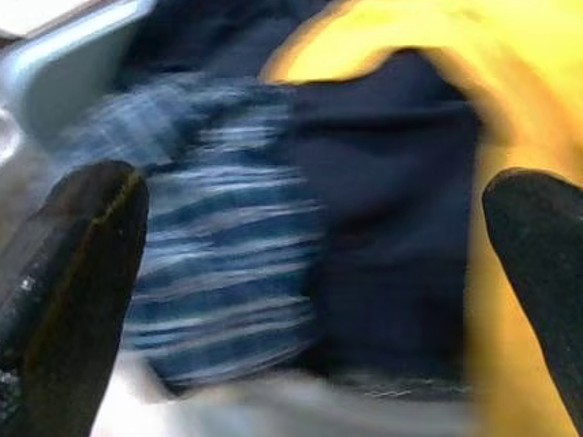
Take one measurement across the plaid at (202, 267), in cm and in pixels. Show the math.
True size ≈ 15.4 cm
Edge pixels: (154, 79), (232, 379)
Size in pixels = √((232 - 154)² + (379 - 79)²) = 310 px
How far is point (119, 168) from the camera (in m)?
0.092
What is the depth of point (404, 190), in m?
0.229
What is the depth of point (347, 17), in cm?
35.0
